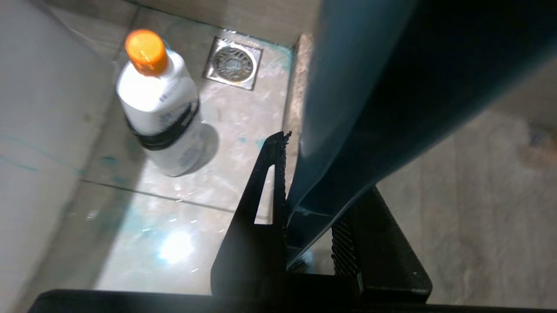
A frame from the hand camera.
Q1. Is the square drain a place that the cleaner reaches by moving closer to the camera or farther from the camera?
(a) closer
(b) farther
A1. (b) farther

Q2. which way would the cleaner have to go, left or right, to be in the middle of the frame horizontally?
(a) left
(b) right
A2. (b) right

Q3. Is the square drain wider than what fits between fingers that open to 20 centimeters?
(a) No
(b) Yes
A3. (a) No

